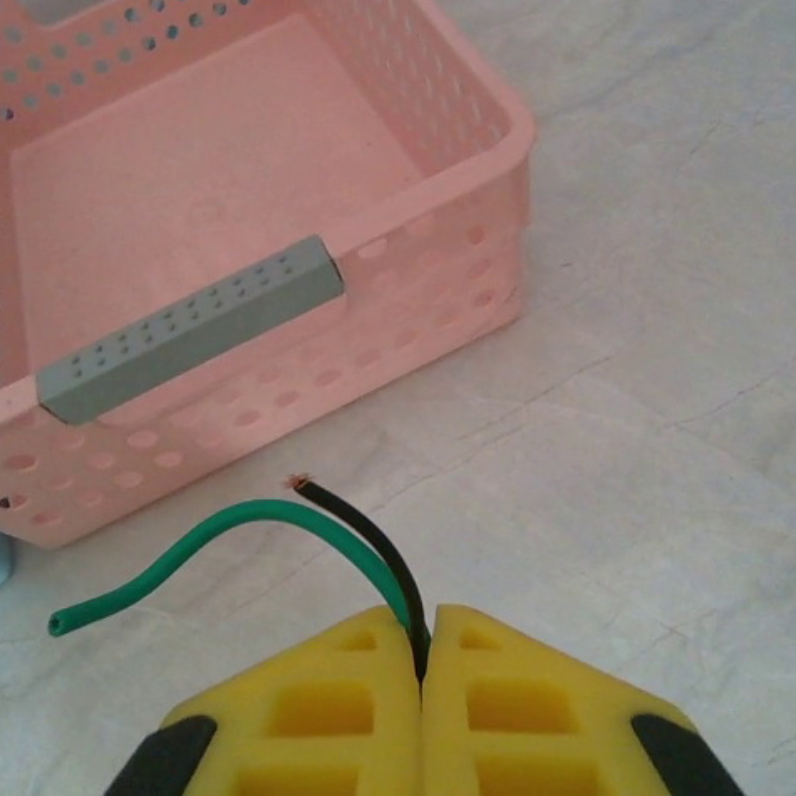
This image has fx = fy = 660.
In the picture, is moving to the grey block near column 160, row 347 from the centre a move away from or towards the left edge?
towards

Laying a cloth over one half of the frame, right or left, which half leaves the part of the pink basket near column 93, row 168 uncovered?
right

